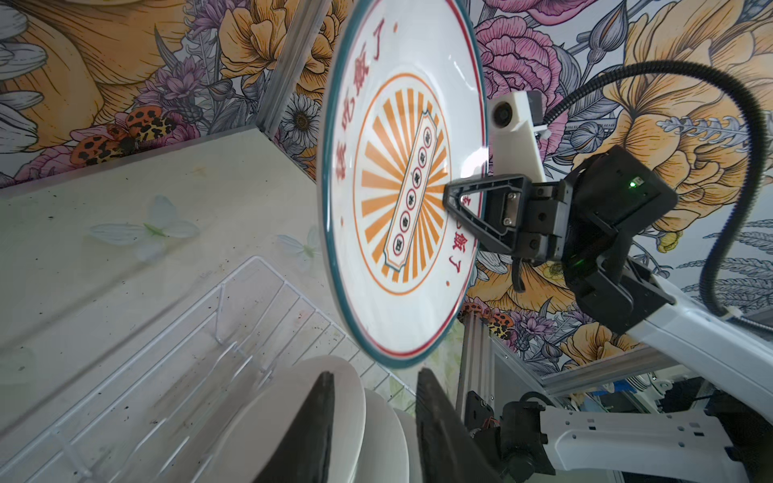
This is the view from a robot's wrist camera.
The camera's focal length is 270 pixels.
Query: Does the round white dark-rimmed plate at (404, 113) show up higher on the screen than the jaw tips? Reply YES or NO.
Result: YES
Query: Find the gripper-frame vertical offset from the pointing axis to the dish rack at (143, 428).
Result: down: 21.2 centimeters
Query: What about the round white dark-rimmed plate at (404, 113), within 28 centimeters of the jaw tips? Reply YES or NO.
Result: YES
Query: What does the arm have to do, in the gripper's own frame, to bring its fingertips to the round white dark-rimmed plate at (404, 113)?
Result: right: 1.7 centimeters, up: 7.6 centimeters and forward: 9.9 centimeters
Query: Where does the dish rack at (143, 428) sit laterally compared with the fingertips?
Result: left: 24.2 centimeters
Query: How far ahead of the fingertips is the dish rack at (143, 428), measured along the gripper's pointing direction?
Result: around 11.0 centimeters
